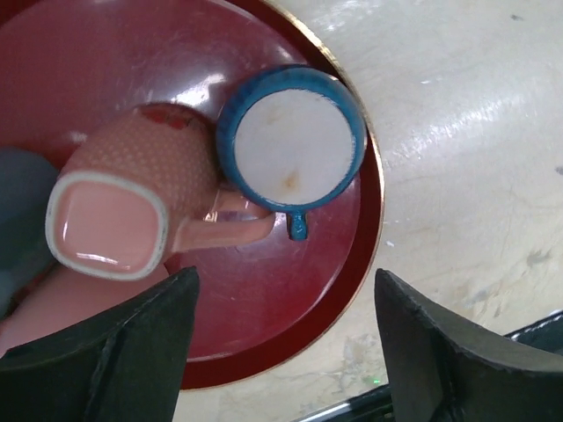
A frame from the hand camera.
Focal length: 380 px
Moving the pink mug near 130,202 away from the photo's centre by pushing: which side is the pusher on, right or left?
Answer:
right
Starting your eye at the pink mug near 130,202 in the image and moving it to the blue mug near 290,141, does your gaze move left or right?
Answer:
right
